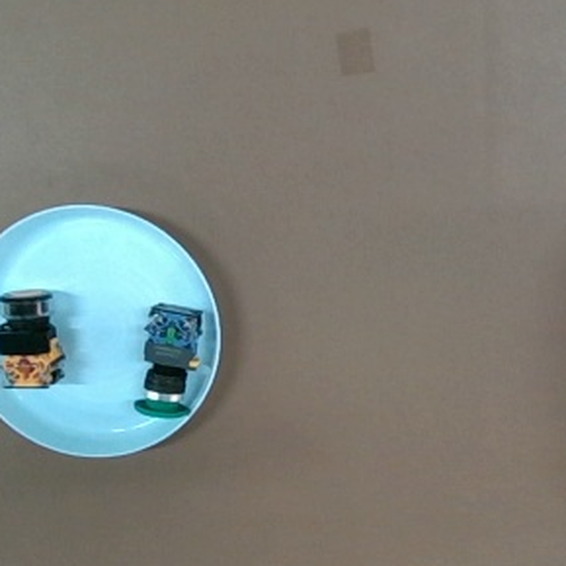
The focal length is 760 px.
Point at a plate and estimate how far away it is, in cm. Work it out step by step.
Location: (106, 262)
Edges: (89, 205), (89, 455)
Span in the image = 455 - 205 = 250 px
Physical span: about 18.4 cm
Depth = focal length * physical span / span in the image = 760 * 18.4 / 250 = 55.9 cm
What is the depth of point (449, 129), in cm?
54.6
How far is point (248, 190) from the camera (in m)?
0.55
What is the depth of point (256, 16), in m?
0.53
